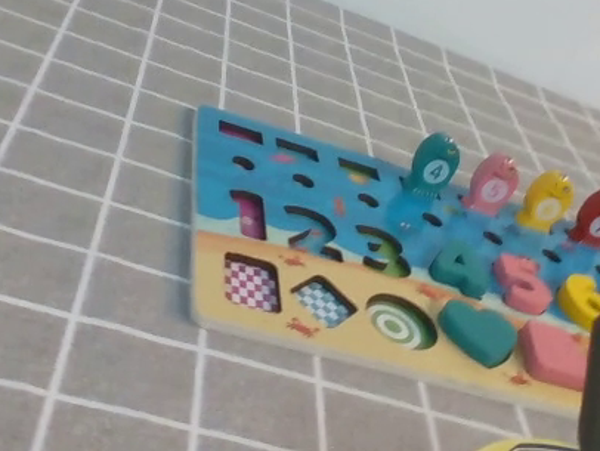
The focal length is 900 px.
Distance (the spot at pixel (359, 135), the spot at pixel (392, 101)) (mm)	82
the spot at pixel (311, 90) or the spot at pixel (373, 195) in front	spot at pixel (373, 195)
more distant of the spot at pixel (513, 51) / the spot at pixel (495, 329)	spot at pixel (513, 51)
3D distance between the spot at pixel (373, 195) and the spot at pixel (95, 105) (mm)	153
